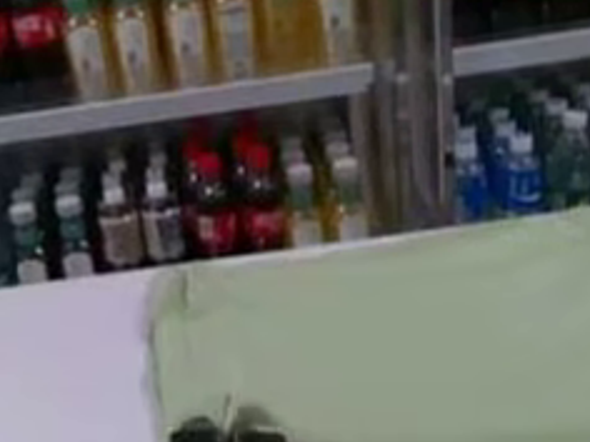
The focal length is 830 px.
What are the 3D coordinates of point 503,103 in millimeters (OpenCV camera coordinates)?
(339, -194, 1437)

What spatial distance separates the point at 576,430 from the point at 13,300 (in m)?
0.322

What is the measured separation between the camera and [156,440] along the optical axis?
1.210 ft

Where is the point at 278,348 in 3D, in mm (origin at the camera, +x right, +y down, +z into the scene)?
(-10, 66, 426)

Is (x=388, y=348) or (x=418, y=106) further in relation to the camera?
(x=418, y=106)

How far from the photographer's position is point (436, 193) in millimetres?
1209

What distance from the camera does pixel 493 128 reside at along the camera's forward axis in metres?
1.350

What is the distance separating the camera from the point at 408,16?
3.580 feet

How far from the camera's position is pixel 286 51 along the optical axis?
3.931ft

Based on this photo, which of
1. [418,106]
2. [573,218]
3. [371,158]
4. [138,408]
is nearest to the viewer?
[138,408]

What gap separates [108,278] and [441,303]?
0.660 ft

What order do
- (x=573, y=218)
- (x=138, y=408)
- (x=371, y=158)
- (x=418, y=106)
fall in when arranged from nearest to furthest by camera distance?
1. (x=138, y=408)
2. (x=573, y=218)
3. (x=418, y=106)
4. (x=371, y=158)

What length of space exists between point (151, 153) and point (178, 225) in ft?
0.605

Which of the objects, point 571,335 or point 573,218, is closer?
point 571,335

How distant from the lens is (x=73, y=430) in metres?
0.376

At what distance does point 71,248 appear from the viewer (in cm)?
124.9

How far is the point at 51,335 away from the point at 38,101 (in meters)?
0.791

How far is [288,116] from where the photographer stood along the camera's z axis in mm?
1422

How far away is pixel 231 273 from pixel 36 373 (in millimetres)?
135

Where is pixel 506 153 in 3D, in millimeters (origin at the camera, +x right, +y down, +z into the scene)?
(311, -101, 1302)

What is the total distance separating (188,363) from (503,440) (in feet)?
0.510

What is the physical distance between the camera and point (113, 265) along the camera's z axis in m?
1.274

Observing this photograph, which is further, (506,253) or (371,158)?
(371,158)
